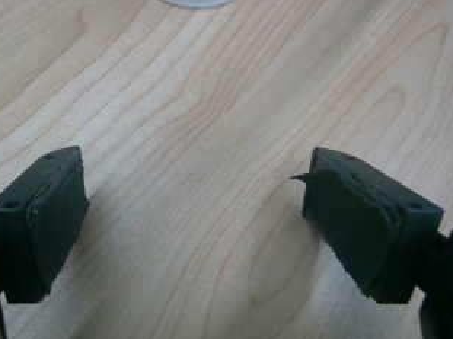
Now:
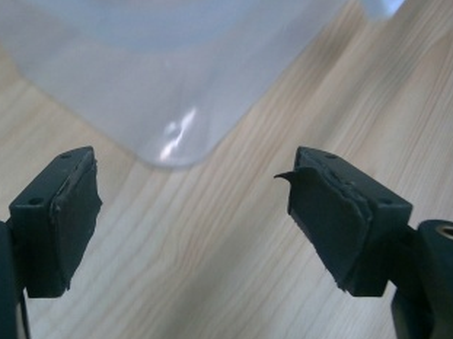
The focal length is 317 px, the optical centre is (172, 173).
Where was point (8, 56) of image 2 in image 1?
out of view
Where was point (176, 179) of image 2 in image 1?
[201, 19]
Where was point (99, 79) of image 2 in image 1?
out of view
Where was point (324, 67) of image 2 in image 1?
out of view
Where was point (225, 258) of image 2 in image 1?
[263, 102]
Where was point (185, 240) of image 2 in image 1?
[212, 82]
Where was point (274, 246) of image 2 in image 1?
[326, 93]
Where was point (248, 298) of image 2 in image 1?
[294, 147]
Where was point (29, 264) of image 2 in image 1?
on the gripper
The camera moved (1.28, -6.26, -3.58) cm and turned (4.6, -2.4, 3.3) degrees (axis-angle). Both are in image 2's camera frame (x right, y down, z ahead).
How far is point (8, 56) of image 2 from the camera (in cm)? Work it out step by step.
Match in image 1: out of view, so can't triangulate
Depth by eye: about 24.7 cm
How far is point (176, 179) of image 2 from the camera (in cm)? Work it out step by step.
Match in image 1: (201, 19)
Lens distortion: small
Corrected for the turn = (201, 19) rotated by (-4.6, 2.4, -3.3) degrees = (205, 47)
Disparity in y = 47 - 179 = -132 px
Pixels from centre = 47 - 173 = -126 px
Depth = (focal length * move down - pixels from centre * move ahead) / disparity = (317 * (-6.26) - (-126) * (-3.58)) / (-132) = (-1984.42 - 451.08) / (-132) = -2435.5 / (-132) = 18.5 cm
